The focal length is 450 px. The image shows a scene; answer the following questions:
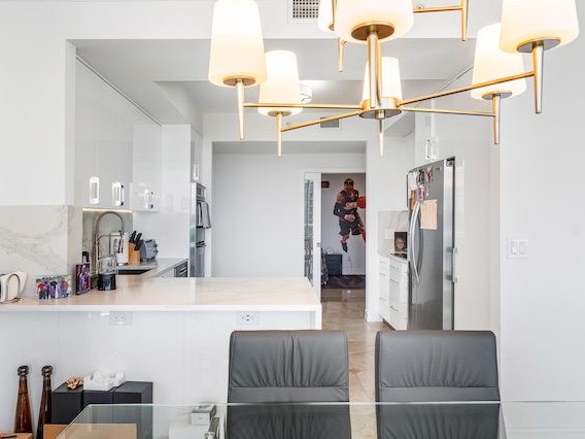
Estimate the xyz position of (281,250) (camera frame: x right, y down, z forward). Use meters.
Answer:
(-0.17, 0.48, 6.90)

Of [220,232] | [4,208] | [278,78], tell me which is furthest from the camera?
[220,232]

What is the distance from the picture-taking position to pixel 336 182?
413 inches

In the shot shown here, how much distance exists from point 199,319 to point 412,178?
2600 millimetres

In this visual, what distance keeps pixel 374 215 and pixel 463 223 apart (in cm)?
268

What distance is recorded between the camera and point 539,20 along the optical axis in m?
1.10

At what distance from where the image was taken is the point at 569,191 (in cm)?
270

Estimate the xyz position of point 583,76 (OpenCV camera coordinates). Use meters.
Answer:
(1.72, -0.84, 2.70)

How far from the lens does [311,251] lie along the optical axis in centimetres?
689

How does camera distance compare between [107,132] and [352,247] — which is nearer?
[107,132]

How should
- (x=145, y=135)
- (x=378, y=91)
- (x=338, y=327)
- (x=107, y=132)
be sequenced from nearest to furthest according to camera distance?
(x=378, y=91) < (x=107, y=132) < (x=145, y=135) < (x=338, y=327)

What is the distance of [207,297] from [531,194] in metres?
1.99

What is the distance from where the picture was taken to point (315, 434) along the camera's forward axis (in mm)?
1461

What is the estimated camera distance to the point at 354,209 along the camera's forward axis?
10.4 metres

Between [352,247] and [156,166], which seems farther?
[352,247]

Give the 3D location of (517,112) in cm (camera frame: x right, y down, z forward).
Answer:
(132, -63, 267)

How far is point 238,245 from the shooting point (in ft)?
22.7

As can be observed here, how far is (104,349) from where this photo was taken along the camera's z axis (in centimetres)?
249

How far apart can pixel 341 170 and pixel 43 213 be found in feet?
16.2

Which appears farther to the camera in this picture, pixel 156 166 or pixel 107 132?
pixel 156 166

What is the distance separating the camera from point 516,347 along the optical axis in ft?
8.82

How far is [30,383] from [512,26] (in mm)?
2779

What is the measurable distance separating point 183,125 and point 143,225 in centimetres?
119
